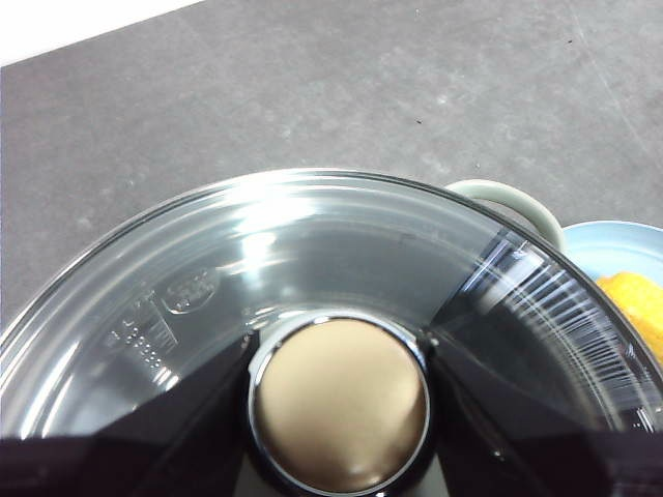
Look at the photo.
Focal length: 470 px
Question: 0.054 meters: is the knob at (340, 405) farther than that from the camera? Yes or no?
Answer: yes

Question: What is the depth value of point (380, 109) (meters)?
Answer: Maybe 0.44 meters.

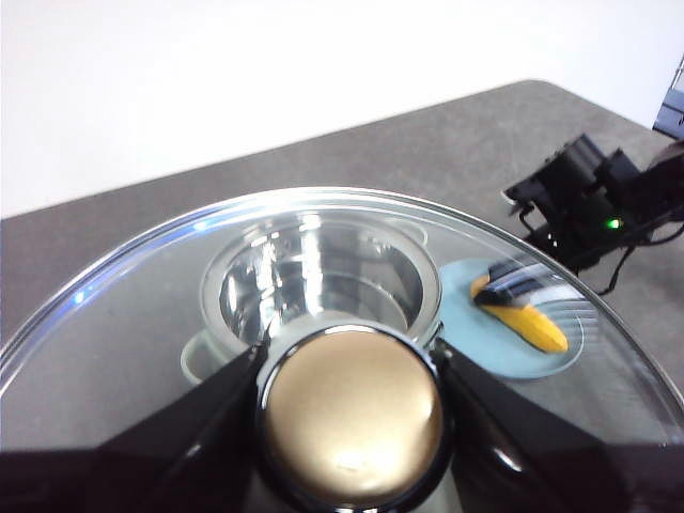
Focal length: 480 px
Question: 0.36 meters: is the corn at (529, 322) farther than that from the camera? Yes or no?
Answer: yes

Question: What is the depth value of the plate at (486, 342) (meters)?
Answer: Maybe 0.57 meters.

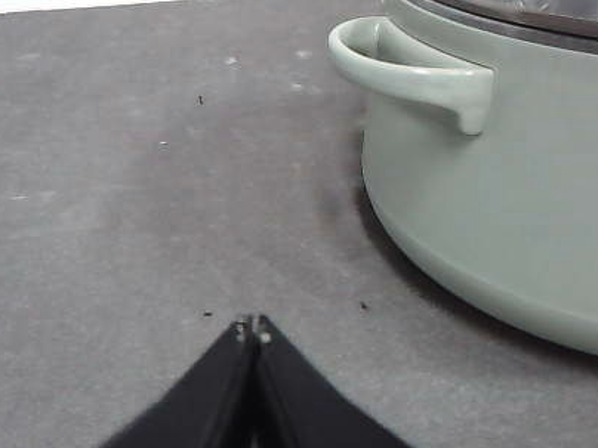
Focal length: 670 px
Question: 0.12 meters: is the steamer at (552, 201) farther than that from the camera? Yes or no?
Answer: yes

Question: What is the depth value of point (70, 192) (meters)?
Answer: Maybe 0.40 meters.

